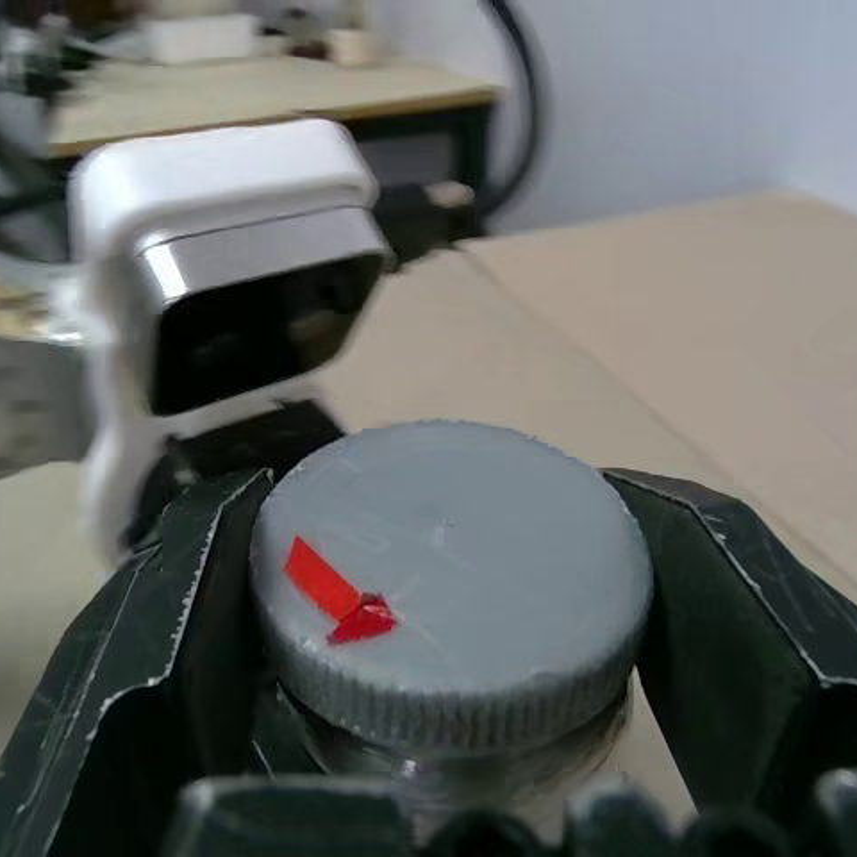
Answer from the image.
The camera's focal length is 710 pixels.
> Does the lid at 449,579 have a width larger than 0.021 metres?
Yep.
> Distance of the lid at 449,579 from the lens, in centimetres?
7.8 centimetres.
